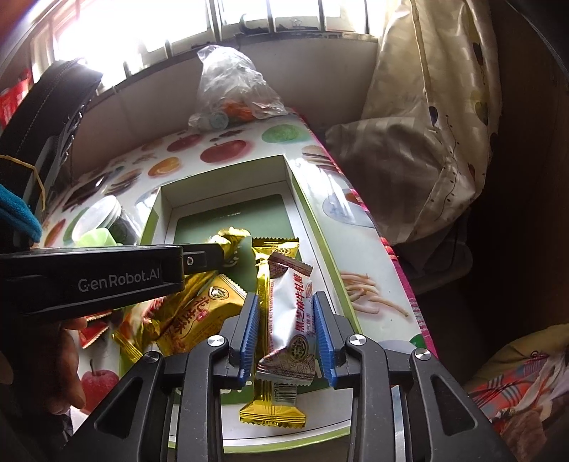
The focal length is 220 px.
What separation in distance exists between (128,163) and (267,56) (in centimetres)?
44.7

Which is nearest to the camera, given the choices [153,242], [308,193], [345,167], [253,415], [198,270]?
[253,415]

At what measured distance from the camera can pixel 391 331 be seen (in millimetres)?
127

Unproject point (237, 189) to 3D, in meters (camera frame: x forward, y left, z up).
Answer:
(0.240, 0.052, 0.060)

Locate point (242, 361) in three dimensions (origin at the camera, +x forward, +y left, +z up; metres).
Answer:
(0.072, 0.015, -0.044)

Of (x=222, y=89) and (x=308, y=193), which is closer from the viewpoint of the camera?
(x=308, y=193)

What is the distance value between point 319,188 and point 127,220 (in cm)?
22.1

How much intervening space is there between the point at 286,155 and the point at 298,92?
1.148 ft

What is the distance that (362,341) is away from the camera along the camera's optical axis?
75 millimetres

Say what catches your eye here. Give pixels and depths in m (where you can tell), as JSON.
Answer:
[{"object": "white candy", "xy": [290, 320], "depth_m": 0.101}, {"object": "green box", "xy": [306, 213]}]

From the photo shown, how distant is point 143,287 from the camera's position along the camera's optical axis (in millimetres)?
61

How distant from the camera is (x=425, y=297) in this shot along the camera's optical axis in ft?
1.856

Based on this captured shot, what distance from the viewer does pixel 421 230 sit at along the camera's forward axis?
407 mm

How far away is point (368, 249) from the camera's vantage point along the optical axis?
17.4 centimetres

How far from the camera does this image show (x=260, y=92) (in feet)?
1.143

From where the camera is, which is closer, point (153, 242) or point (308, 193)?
point (153, 242)

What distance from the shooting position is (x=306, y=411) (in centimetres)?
10.1

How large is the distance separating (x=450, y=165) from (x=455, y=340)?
49.5cm
